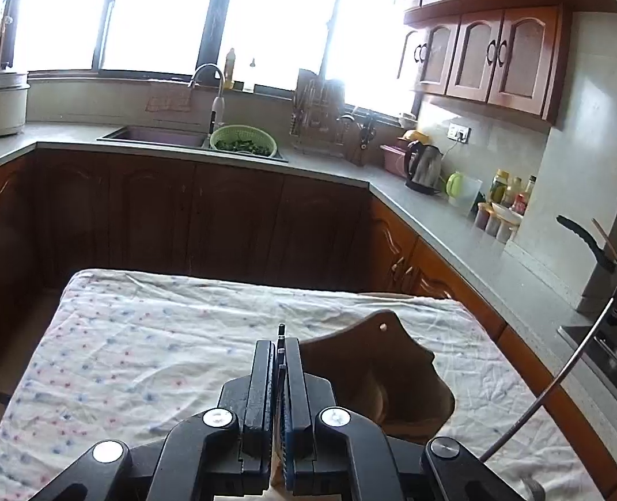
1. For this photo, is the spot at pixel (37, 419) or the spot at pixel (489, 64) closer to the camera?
Of the spot at pixel (37, 419) and the spot at pixel (489, 64), the shallower in depth is the spot at pixel (37, 419).
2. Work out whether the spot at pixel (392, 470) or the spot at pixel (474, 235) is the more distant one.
Of the two, the spot at pixel (392, 470) and the spot at pixel (474, 235), the farther is the spot at pixel (474, 235).
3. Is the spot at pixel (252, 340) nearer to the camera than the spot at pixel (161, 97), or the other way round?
Comparing the spot at pixel (161, 97) and the spot at pixel (252, 340), the smaller distance from the camera belongs to the spot at pixel (252, 340).
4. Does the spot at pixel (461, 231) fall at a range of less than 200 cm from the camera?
Yep.
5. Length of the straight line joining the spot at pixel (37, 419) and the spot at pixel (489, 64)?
Measured point to point, the spot at pixel (37, 419) and the spot at pixel (489, 64) are 157.7 cm apart.
